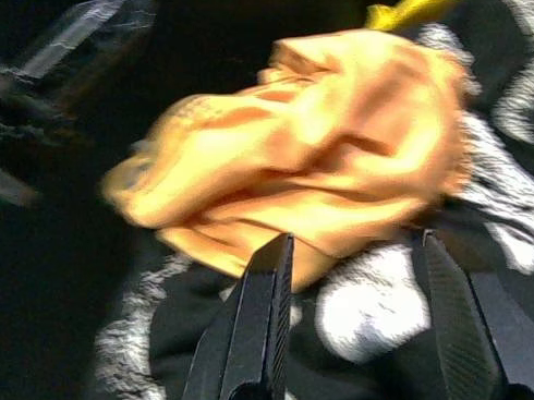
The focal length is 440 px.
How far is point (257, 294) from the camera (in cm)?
8.3
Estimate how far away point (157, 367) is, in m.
0.153
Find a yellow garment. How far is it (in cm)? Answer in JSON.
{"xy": [329, 153], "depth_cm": 17.9}
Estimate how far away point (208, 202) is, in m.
0.190
